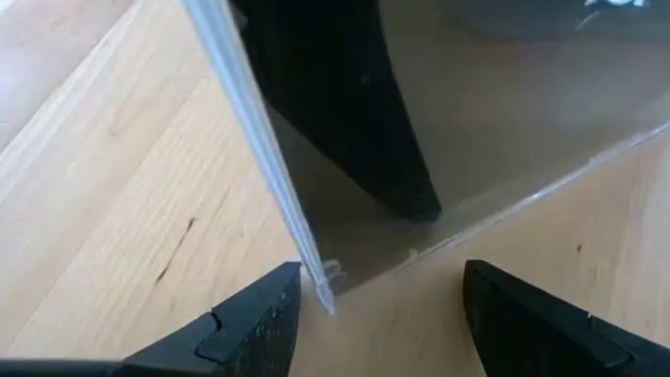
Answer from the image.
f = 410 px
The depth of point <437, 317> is 0.104 m.
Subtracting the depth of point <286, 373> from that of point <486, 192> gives 0.027 m.
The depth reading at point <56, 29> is 0.156 m.
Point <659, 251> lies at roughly 0.108 m from the camera.
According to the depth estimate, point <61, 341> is 0.104 m from the camera.
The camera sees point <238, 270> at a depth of 0.111 m.
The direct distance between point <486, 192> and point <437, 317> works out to 0.038 m.
